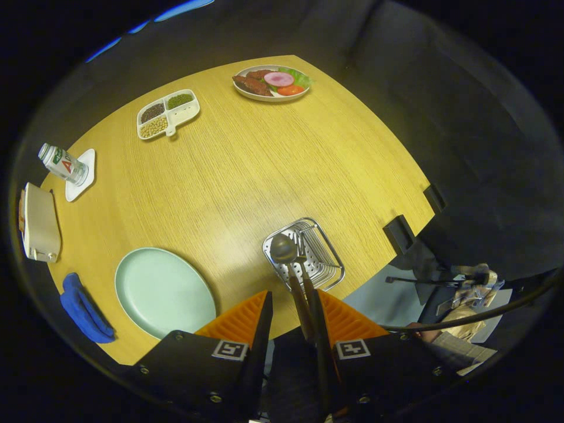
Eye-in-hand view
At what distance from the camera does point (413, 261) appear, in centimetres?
Depth: 121.2 centimetres.
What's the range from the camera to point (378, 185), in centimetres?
34.7 centimetres or so.
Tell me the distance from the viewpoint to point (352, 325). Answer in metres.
Estimated at 0.082 metres.
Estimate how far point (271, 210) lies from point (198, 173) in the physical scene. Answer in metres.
Looks like 0.152 metres.
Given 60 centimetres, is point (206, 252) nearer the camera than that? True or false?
True.
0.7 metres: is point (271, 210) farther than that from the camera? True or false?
False.
